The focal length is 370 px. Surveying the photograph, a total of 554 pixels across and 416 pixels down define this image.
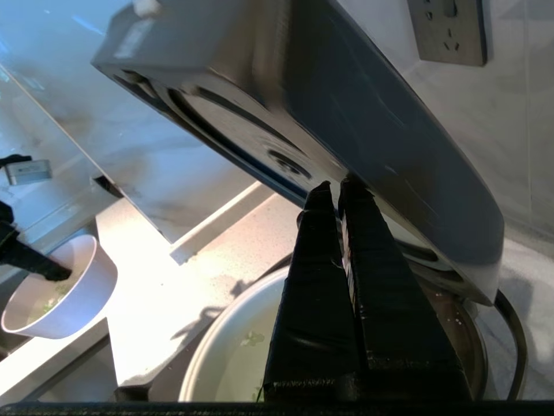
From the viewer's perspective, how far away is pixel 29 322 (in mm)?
450

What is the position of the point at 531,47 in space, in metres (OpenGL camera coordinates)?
(0.229, 0.145, -0.316)

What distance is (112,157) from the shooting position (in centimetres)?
74.4

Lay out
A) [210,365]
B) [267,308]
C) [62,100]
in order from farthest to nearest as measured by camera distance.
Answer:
1. [62,100]
2. [267,308]
3. [210,365]

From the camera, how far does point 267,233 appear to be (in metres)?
0.75

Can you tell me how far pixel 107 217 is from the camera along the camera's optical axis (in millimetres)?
1205

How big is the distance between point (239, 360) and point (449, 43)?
0.41 m

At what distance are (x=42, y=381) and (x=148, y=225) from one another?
39.7 cm

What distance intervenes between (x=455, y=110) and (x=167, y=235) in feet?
2.07

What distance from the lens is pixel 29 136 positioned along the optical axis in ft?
3.45

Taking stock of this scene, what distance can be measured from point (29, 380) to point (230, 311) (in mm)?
640

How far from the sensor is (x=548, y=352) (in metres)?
0.37

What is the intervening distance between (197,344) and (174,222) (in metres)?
0.47

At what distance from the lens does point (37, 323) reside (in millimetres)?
430

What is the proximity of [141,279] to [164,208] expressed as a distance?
0.538ft

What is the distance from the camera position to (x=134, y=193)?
2.588 feet

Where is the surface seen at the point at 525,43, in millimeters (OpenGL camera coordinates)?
(225, 149, -318)

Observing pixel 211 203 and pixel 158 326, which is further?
pixel 211 203

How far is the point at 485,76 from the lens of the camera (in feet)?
1.23

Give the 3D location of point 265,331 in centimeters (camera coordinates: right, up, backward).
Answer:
(-1.2, -14.6, -44.3)

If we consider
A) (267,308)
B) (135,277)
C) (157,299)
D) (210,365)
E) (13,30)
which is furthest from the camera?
(135,277)

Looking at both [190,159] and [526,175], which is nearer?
[526,175]
